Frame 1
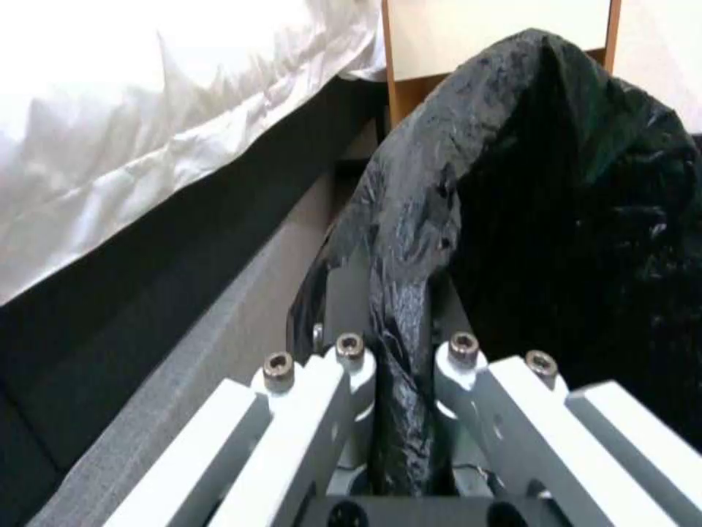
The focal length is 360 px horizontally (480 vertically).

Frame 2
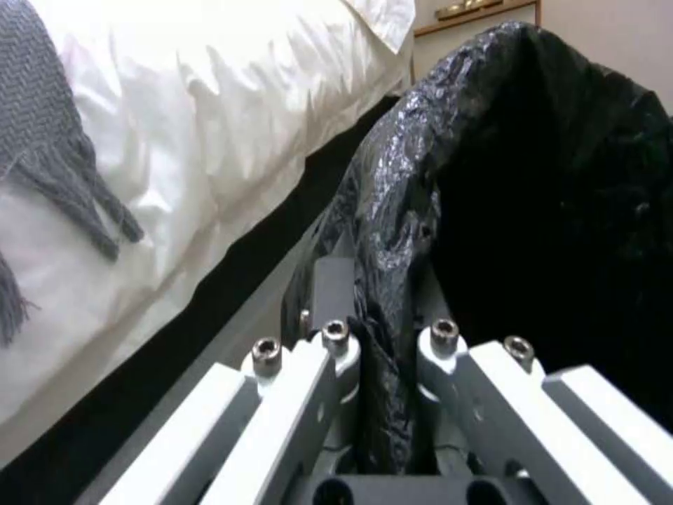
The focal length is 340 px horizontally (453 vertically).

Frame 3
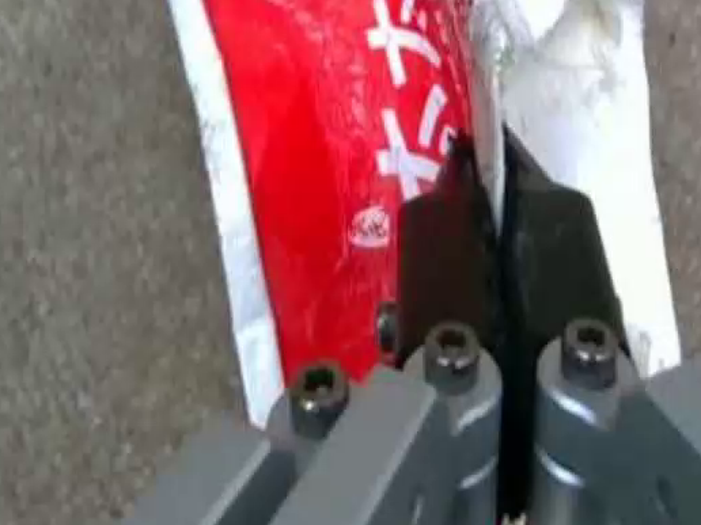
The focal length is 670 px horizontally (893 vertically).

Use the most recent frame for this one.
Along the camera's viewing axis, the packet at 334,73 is 0.149 meters out.
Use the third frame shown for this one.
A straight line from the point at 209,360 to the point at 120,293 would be 0.023 meters long.
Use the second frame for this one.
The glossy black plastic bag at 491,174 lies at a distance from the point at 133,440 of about 0.432 meters.
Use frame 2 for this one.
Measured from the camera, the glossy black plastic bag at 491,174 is 0.171 meters away.
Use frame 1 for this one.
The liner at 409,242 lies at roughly 0.108 meters from the camera.
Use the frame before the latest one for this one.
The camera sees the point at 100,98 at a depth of 0.344 meters.
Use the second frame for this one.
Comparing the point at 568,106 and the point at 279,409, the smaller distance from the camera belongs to the point at 279,409.
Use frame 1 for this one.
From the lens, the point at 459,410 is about 0.090 meters away.
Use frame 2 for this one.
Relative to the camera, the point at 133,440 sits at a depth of 0.396 meters.
